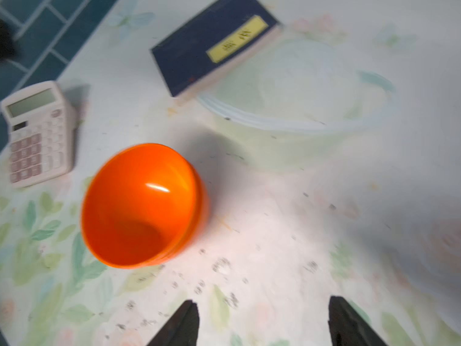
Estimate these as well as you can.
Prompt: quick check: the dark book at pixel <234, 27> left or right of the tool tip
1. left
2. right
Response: 1. left

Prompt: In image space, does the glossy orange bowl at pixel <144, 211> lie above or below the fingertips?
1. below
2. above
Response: 2. above

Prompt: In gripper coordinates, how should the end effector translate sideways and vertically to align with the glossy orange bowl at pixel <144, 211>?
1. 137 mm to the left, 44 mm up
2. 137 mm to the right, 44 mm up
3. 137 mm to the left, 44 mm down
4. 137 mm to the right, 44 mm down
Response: 3. 137 mm to the left, 44 mm down

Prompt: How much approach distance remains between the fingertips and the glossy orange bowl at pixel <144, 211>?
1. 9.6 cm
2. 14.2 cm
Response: 2. 14.2 cm

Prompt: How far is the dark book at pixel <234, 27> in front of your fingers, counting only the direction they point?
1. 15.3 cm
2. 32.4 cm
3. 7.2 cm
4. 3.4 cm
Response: 2. 32.4 cm

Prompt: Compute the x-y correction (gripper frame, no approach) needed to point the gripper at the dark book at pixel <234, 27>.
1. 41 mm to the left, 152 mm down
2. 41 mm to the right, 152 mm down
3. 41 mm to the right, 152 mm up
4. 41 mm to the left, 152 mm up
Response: 4. 41 mm to the left, 152 mm up

